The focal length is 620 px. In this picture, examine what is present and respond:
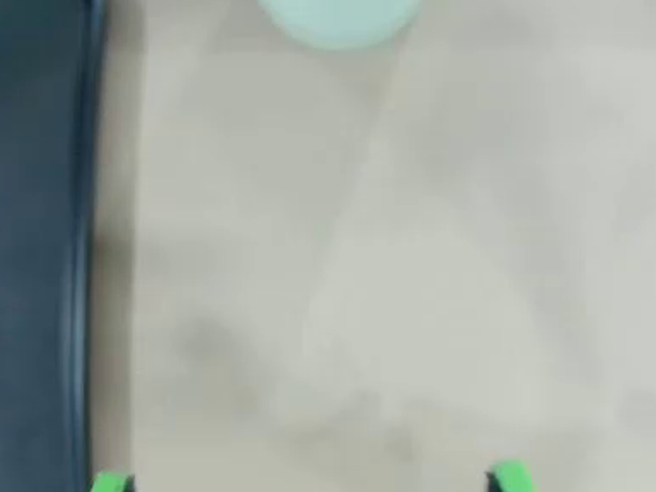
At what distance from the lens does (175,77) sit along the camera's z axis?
0.237 m

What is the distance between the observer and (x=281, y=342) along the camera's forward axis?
226 mm

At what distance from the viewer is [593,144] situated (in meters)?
0.221

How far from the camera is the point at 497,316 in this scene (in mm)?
220

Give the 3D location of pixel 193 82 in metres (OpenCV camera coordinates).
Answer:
(-0.052, -0.065, 0.236)

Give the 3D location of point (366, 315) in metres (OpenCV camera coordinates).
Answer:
(0.014, 0.025, 0.224)

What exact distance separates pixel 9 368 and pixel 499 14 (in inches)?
9.65

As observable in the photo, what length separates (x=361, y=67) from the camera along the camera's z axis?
0.756ft

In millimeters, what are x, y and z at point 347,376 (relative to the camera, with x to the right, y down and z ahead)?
(7, 48, 223)

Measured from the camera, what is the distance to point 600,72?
0.223 meters

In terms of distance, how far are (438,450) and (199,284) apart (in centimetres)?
10.9

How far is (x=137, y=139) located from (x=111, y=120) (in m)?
0.015

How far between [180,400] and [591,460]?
0.161 metres

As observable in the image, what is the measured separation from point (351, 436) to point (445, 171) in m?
0.104

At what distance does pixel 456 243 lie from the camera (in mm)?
223

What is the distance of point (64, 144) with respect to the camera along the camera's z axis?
0.773ft

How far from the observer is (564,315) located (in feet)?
0.714

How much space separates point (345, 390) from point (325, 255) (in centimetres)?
5.0
